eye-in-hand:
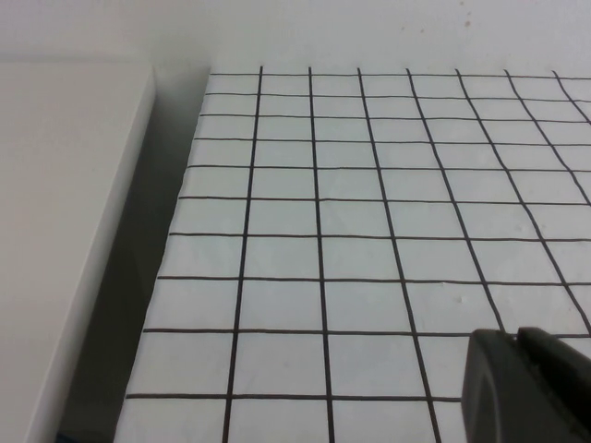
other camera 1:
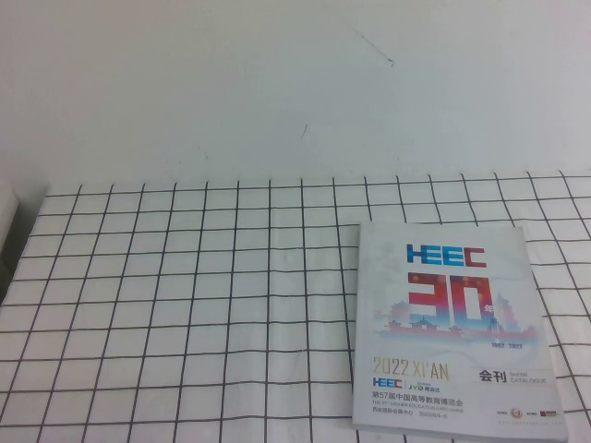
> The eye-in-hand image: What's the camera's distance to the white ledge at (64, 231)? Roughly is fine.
It's 41 centimeters away.
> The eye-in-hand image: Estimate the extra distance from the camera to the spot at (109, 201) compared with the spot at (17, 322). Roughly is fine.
Looks like 10 centimeters.
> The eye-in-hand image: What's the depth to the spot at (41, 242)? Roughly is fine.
It's 40 centimeters away.
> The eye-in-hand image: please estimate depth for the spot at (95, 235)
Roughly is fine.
The spot at (95, 235) sits about 41 centimeters away.
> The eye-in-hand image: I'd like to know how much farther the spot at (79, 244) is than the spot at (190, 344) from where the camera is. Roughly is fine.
I'd say 7 centimeters.
